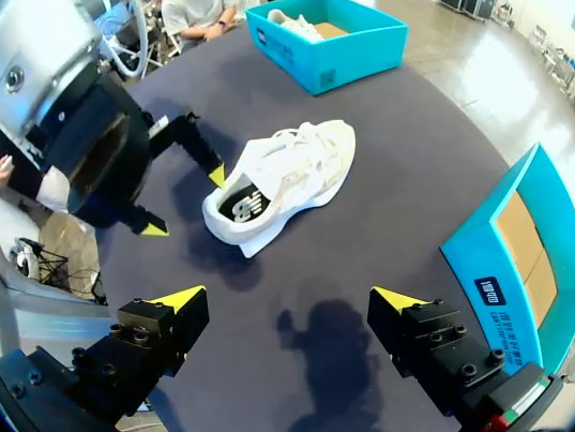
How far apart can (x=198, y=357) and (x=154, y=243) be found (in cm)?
23.3

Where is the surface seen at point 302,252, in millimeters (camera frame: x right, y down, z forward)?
(24, 58, 353)

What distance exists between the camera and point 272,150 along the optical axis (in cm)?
31.0

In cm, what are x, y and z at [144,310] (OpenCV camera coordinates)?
(-5.3, 3.5, 6.5)

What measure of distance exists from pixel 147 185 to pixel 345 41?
53.4cm

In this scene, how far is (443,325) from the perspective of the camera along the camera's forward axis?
68mm

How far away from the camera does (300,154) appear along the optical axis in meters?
0.314

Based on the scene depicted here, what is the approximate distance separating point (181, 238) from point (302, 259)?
0.227 m

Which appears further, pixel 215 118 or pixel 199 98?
pixel 199 98

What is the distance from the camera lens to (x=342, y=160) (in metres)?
0.346

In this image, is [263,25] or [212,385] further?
[263,25]

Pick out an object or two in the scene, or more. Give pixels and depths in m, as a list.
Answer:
- dark insole (242, 205): 0.337 m

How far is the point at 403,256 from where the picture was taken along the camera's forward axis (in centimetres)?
32.7

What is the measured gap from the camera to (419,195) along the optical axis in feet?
1.167

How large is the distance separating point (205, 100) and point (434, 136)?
0.566 m

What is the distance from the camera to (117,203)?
104 millimetres

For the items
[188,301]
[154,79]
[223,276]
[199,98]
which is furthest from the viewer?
[154,79]

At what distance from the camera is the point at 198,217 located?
39.9 cm
